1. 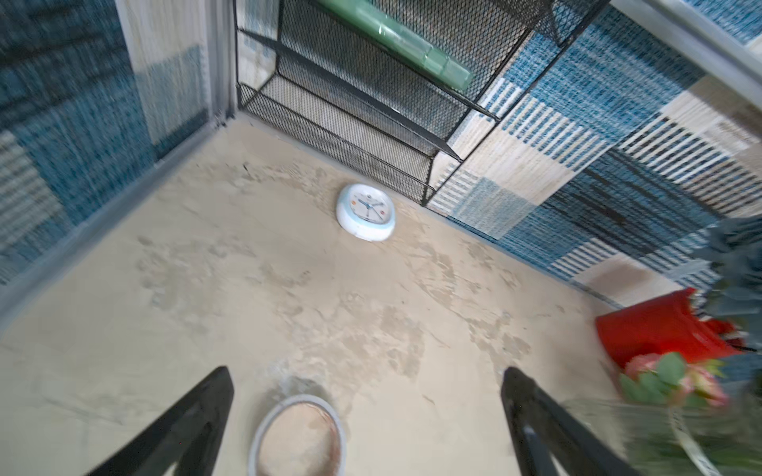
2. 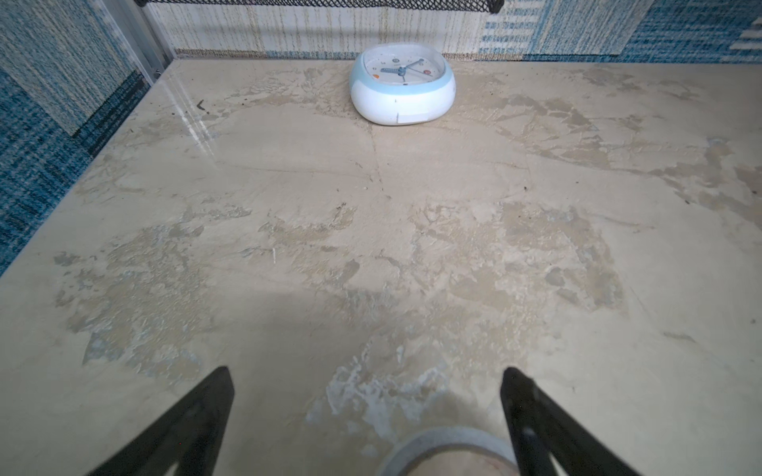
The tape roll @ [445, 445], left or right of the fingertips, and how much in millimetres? right 35 millimeters
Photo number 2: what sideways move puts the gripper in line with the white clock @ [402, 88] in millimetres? right 31 millimeters
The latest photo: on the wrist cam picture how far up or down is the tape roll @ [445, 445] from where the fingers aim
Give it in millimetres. down 47 millimeters
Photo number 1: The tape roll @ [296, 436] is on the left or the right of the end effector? left
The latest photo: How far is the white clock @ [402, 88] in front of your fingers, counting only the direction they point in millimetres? 214 millimeters
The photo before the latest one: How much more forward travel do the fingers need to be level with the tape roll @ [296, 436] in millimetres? 85 millimeters
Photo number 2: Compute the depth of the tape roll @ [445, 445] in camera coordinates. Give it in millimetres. 120 millimeters
